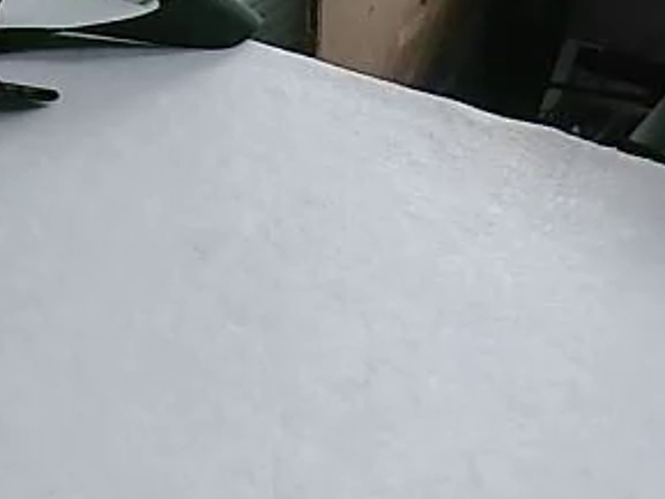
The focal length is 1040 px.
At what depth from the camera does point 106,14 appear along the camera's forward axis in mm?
531

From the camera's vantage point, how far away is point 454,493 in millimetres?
304

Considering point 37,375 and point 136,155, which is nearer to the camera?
point 37,375

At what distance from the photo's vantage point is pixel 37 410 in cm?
32.1

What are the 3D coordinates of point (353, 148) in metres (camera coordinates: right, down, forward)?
(0.009, -0.044, 0.461)

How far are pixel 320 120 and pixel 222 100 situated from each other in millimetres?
46

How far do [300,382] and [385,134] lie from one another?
168 mm

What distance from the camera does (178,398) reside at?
329mm

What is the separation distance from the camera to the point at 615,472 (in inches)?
12.36

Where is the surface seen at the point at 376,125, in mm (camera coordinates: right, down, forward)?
(20, -56, 480)

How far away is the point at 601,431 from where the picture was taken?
32.9cm

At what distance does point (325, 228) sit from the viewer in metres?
0.410

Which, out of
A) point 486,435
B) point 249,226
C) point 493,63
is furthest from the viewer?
point 493,63

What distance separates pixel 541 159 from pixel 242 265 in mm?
156

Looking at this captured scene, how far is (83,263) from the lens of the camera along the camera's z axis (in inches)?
15.04

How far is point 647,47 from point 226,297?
53.28 inches

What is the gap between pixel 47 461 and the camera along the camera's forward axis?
305mm

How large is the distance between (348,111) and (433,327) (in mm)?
154

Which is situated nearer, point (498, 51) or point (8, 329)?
point (8, 329)

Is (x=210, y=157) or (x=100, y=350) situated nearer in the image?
(x=100, y=350)

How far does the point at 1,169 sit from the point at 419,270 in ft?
0.560

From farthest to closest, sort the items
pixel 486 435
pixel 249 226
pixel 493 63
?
pixel 493 63 > pixel 249 226 > pixel 486 435

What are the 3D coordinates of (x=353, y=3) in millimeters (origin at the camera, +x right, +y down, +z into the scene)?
(23, -250, 1095)
